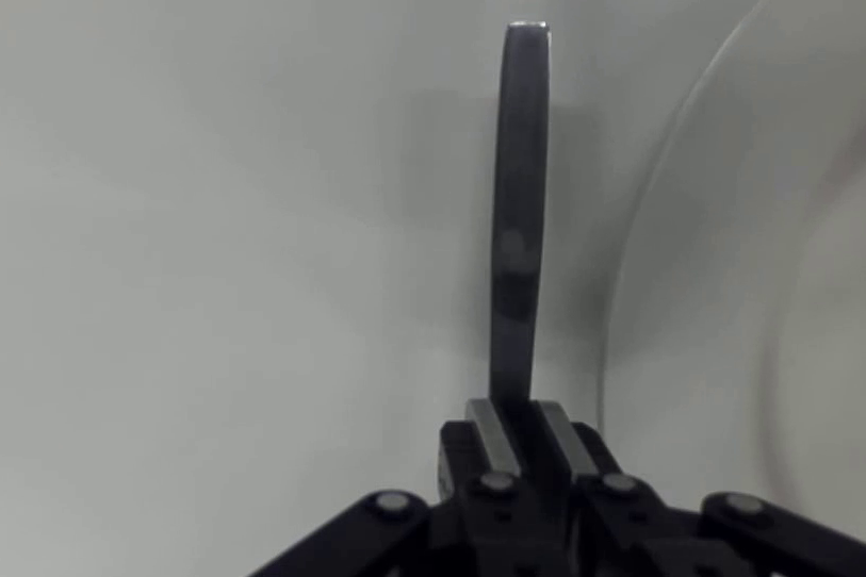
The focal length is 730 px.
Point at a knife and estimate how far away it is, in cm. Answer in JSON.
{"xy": [520, 193], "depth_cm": 16.3}
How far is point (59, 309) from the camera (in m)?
0.198
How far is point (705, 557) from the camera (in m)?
0.099
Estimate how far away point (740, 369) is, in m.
0.170
